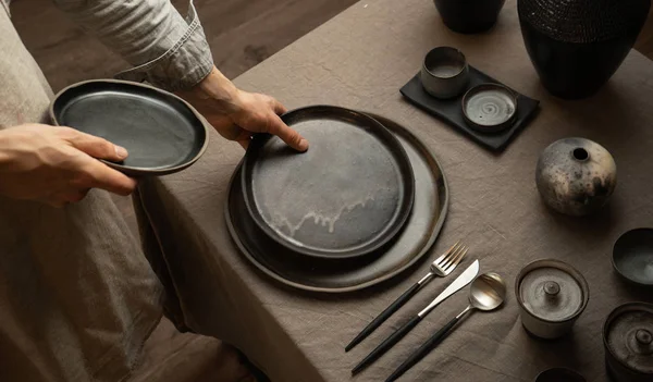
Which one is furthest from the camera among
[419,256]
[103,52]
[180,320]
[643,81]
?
[103,52]

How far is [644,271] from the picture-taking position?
35.3 inches

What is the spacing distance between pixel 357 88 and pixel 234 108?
0.80ft

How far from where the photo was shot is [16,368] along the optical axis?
1.06m

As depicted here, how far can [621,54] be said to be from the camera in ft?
3.32

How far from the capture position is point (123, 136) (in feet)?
3.01

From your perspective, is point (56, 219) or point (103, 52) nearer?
point (56, 219)

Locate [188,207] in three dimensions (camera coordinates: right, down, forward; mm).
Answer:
(-206, 24, 1022)

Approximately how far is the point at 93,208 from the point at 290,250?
295 mm

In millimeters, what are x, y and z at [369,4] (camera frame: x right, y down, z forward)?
(79, -344, 1259)

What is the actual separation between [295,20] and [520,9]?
1.27 meters

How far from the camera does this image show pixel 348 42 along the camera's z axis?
120 centimetres

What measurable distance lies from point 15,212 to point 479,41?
2.57 feet

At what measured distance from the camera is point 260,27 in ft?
7.16

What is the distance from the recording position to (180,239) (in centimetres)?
113

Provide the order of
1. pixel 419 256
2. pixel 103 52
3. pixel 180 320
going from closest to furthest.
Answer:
1. pixel 419 256
2. pixel 180 320
3. pixel 103 52

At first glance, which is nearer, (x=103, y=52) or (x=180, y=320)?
(x=180, y=320)

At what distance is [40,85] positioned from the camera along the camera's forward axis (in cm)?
92

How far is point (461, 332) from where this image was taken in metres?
0.88

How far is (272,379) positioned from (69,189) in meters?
0.52

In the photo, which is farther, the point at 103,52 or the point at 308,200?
the point at 103,52

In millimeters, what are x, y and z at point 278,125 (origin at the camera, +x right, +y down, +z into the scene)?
(-70, -94, 979)

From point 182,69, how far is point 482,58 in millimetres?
507
